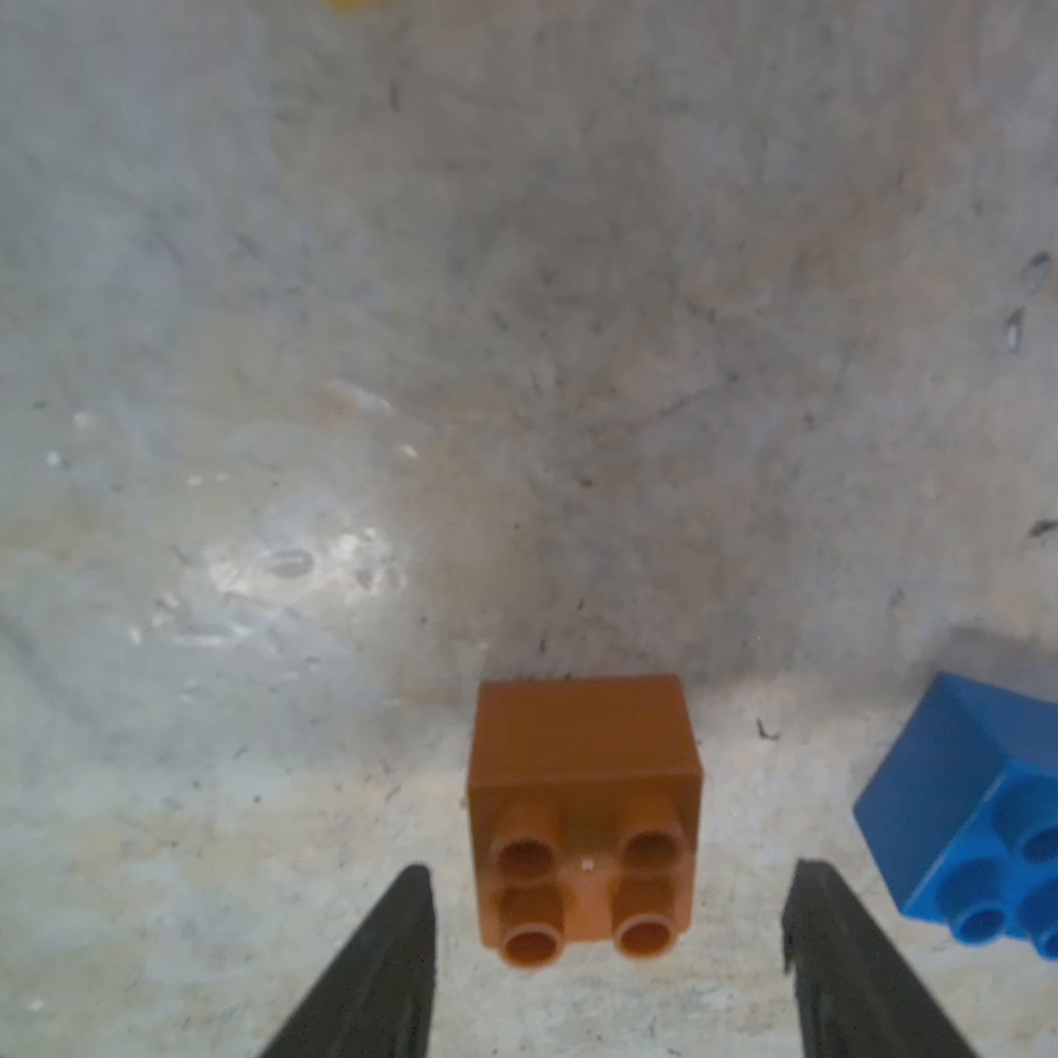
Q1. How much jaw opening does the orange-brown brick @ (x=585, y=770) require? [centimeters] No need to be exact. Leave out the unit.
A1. 3

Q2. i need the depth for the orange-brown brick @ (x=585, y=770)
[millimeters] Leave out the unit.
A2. 90

